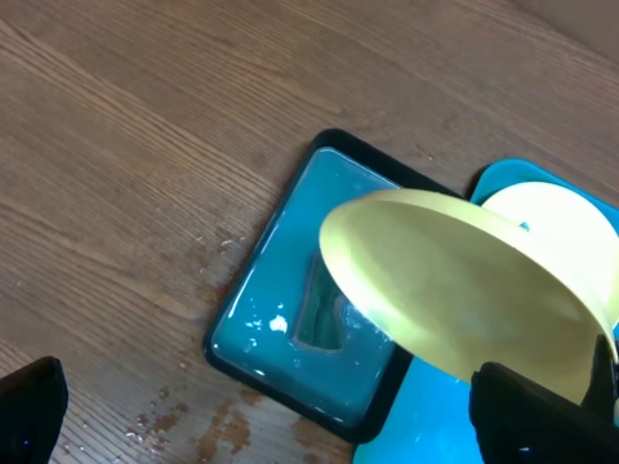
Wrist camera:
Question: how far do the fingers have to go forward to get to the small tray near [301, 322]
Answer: 27.7 centimeters.

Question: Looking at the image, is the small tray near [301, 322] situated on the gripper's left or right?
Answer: Right.

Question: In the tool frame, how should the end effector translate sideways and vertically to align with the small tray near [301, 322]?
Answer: Right 3.2 centimeters and down 20.1 centimeters.

